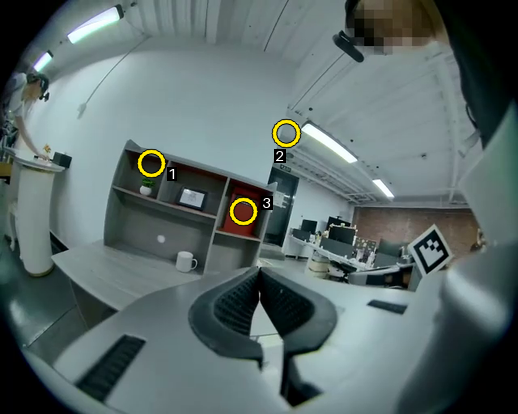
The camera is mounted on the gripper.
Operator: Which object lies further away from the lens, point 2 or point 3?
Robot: From the camera's viewpoint, the farther of point 2 and point 3 is point 2.
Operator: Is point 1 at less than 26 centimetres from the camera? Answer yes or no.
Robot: No
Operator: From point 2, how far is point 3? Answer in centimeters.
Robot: The 3D distance between point 2 and point 3 comes to 234.1 centimetres.
